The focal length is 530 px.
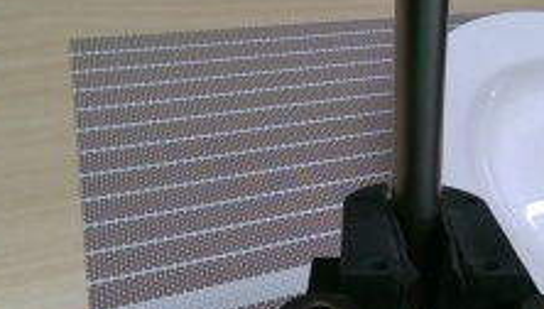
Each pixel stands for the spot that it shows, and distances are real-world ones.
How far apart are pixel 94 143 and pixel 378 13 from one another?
0.600ft

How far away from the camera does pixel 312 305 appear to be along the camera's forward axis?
2.82 inches

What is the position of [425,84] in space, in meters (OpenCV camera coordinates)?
(0.024, -0.011, 0.083)

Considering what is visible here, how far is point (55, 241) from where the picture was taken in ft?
0.712

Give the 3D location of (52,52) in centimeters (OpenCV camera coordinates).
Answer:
(-10.4, -4.8, 28.5)

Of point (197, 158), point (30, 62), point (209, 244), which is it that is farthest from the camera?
point (30, 62)

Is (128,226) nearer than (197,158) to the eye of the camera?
Yes

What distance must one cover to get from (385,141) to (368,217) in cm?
17.4

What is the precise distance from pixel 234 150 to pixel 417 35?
17.5 centimetres

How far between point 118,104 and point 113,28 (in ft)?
0.184

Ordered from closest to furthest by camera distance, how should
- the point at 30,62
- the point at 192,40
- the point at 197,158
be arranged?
the point at 197,158 < the point at 30,62 < the point at 192,40

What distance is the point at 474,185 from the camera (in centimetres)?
21.2

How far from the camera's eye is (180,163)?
245mm

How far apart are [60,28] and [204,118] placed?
94 mm

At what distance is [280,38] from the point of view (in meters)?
0.307

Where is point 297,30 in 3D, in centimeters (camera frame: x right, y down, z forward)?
(1.6, -7.0, 31.2)

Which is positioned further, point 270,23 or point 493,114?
point 270,23

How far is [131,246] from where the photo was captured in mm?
217

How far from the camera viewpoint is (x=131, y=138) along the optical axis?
0.252 meters

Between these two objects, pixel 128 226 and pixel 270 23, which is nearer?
pixel 128 226

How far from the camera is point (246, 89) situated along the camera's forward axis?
277 mm

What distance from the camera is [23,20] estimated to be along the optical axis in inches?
11.77

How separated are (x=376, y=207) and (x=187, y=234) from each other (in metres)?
0.139
